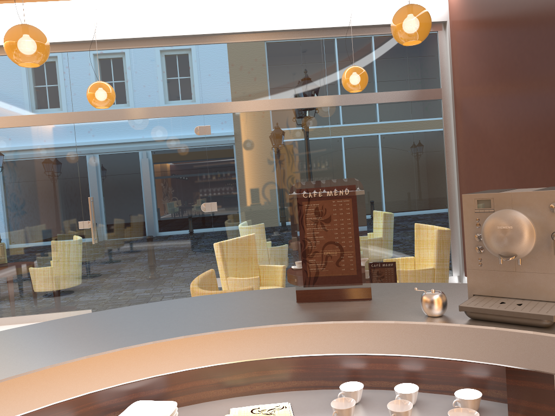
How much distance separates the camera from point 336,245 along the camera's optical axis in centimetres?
164

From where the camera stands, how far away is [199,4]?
608 centimetres

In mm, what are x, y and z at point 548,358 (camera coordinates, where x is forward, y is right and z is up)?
(1164, 656, -364)

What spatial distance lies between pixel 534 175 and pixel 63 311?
5.73 meters

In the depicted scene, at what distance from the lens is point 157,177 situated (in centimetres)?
622

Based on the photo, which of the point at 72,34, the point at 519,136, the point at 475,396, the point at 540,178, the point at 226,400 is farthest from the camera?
the point at 72,34

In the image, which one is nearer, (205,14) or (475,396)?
(475,396)

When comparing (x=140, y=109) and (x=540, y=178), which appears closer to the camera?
(x=540, y=178)

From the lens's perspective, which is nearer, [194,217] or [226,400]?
[226,400]

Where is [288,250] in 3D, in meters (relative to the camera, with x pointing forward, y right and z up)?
(6.38, 0.15, -0.56)

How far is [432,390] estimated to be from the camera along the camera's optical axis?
1508 mm

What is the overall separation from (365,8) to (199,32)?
216 cm

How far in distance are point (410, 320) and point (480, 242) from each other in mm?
305

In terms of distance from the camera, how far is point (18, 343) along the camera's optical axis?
1424 mm

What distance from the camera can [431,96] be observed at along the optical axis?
6427 millimetres

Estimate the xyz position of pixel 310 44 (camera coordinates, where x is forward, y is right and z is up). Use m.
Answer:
(6.29, 0.43, 2.15)

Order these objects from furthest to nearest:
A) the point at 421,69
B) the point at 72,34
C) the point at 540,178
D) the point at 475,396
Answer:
the point at 421,69, the point at 72,34, the point at 540,178, the point at 475,396

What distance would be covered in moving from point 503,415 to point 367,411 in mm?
374

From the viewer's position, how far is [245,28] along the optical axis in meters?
6.13

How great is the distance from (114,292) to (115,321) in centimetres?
495

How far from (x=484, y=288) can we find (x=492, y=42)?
477 centimetres

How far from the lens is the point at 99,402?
4.74 feet

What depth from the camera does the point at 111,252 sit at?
6.21 m
